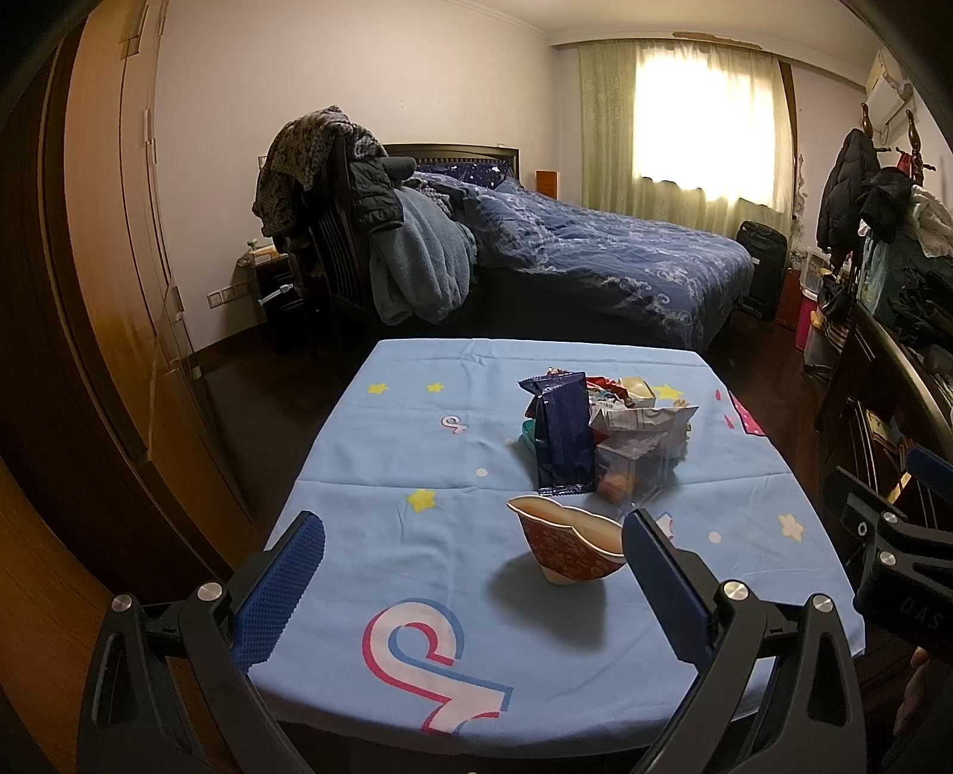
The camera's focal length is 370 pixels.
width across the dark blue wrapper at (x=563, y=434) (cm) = 5.6
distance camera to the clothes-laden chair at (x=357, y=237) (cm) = 77.7
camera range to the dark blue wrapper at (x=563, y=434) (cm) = 33.6
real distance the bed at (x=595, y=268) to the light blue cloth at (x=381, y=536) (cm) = 80.5
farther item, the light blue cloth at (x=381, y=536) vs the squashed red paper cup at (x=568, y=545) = light blue cloth
